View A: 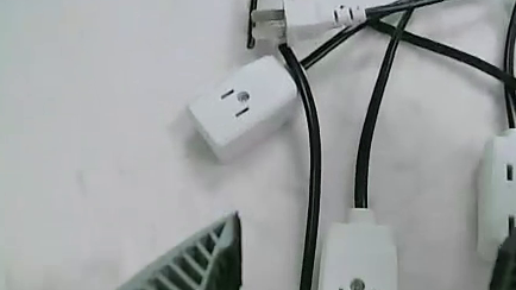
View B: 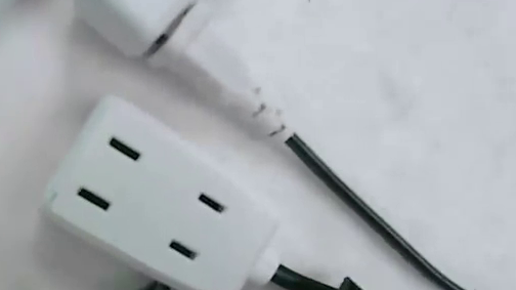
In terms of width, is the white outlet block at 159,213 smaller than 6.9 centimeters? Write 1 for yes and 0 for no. 1
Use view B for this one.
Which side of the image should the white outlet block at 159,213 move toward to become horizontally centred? right
